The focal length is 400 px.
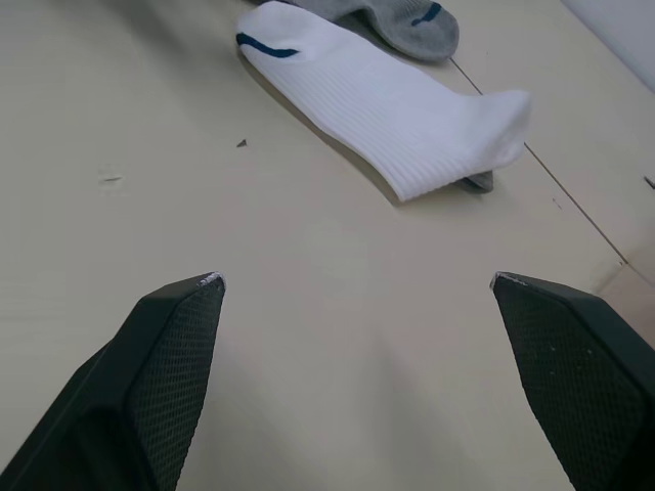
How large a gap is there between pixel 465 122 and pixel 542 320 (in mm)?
204

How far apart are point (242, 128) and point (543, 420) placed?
17.8cm

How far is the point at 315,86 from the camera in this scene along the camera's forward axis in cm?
24.1

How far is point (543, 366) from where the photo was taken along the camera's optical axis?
0.079 meters

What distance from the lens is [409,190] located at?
0.722 feet

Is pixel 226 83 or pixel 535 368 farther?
pixel 226 83

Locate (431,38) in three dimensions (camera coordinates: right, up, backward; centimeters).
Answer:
(9.0, 17.5, -33.9)

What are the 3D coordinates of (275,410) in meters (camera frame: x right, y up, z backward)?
(-0.017, -0.056, -0.135)

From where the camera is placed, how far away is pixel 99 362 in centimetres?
6.1

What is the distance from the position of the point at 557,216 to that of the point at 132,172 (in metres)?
0.278

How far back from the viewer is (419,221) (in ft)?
0.727

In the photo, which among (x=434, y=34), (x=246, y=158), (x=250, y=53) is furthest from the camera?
(x=434, y=34)

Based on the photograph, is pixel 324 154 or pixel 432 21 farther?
pixel 432 21

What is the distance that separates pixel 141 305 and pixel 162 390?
0.054 feet

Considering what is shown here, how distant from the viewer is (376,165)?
8.69 inches

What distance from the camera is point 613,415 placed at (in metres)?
0.061

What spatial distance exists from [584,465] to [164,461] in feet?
0.233

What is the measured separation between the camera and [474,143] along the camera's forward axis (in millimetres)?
246

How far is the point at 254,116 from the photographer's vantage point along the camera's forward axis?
0.694 ft

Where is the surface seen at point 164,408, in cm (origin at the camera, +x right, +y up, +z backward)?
(-2.7, -2.7, -6.6)

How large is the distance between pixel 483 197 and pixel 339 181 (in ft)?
0.351

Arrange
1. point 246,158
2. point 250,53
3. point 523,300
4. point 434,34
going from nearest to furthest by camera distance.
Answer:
point 523,300 → point 246,158 → point 250,53 → point 434,34

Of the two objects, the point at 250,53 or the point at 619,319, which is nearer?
the point at 619,319
